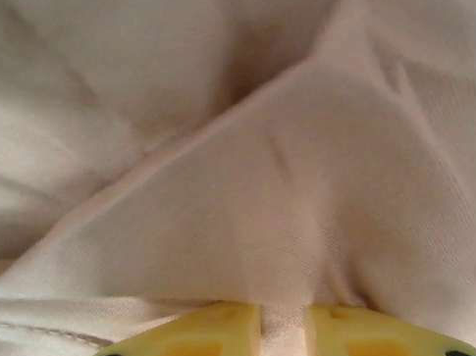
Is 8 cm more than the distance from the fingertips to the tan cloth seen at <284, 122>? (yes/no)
yes
